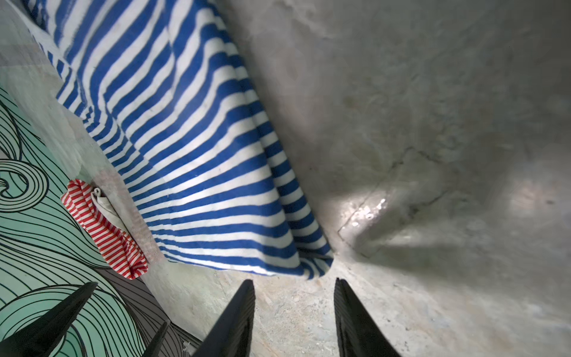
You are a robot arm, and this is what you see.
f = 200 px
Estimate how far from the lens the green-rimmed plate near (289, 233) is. I can't tell, because I don't see any green-rimmed plate.
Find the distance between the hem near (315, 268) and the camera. It's about 102 millimetres away.
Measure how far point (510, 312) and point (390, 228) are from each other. Just about 48 millimetres.
